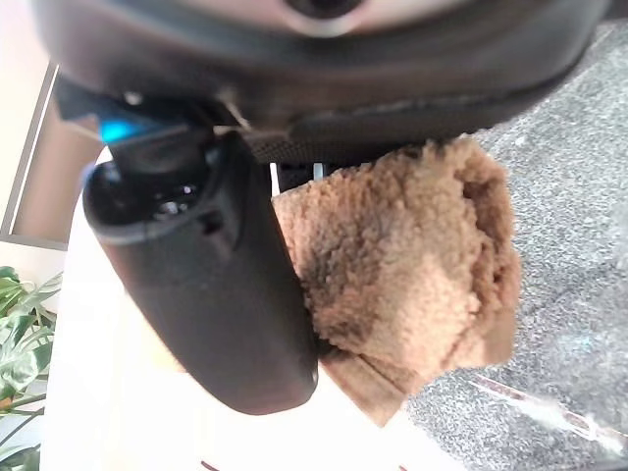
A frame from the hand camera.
Has the surface at (450, 243) got more than 0.1 m of space between it and the camera? Answer yes or no.
Answer:
no
Estimate the camera's range to the surface at (107, 126). In metres, please.
Answer:
0.047 m
Of the two, the surface at (232, 109) and the surface at (312, 250), which is closest to the camera?
Answer:
the surface at (232, 109)
Need depth of the surface at (395, 278) from the camera. In metres, please.
Answer:
0.068 m
Tell me how far it is between the surface at (232, 109) and the surface at (257, 49). In metres, please.
Answer:
0.011 m
Measure the surface at (450, 243) to the surface at (312, 250), straight line. In metres, please.
Answer:
0.033 m
distance the surface at (107, 126) and the surface at (395, 278)
In metres, please.
Answer:
0.061 m
Under 0.1 m from the camera, the surface at (257, 49)? Answer yes or no.
Answer:
yes
